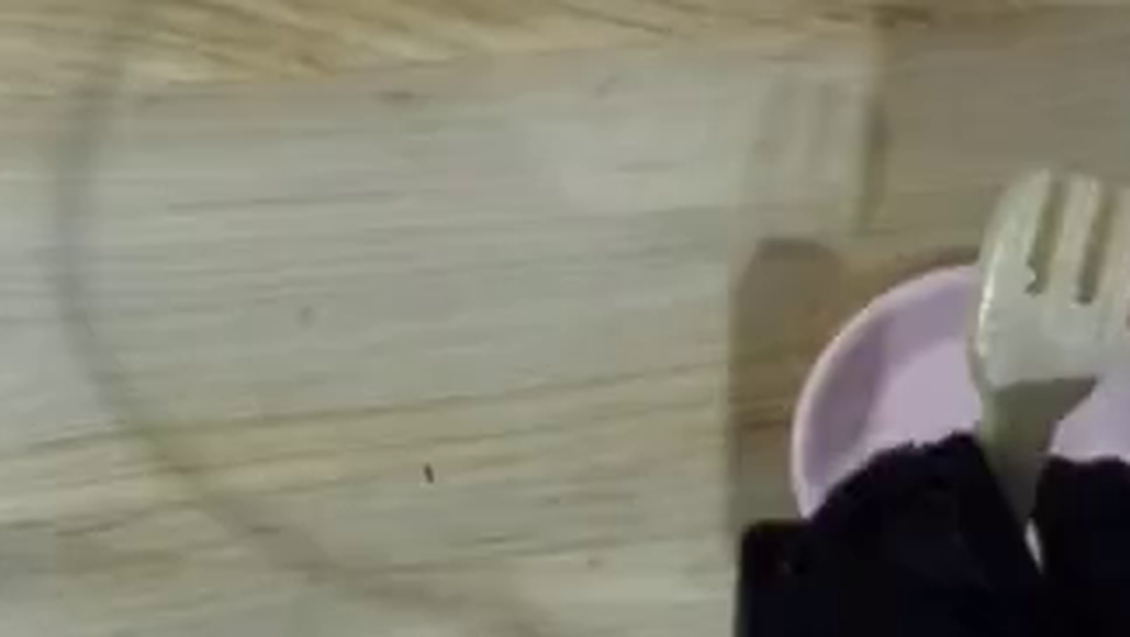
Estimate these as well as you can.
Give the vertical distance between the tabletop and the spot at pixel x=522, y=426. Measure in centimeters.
0.0
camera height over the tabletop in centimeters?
26.8
